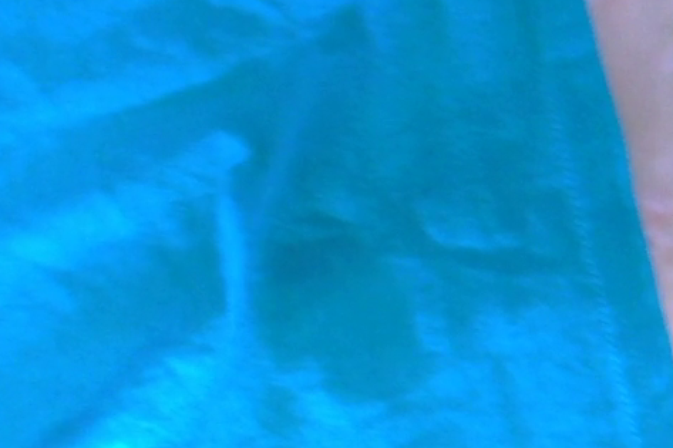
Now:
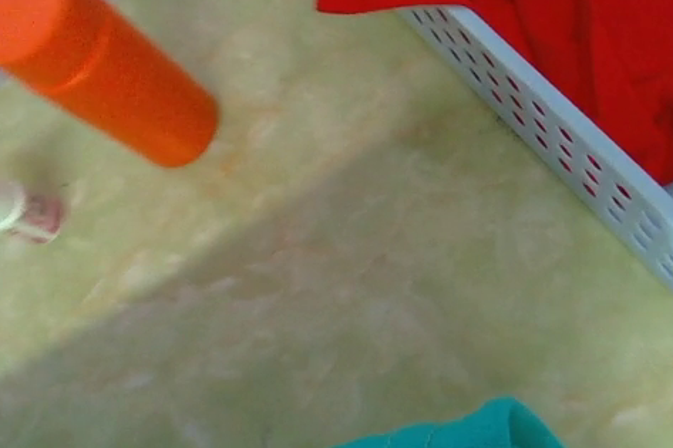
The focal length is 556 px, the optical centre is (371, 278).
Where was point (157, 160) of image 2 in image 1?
out of view
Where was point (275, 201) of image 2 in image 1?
out of view
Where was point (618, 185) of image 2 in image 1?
out of view
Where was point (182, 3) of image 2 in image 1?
out of view
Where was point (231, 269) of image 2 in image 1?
out of view
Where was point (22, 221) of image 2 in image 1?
out of view
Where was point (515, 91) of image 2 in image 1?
out of view
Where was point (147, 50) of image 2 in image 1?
out of view
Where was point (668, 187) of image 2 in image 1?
out of view
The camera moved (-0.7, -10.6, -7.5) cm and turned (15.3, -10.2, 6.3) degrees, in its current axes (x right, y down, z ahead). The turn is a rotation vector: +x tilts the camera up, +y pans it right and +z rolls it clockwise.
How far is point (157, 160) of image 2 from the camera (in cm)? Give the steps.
In image 1: out of view, so can't triangulate
Estimated depth: about 30.5 cm
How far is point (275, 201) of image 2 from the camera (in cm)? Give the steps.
In image 1: out of view, so can't triangulate
Estimated depth: about 29.2 cm
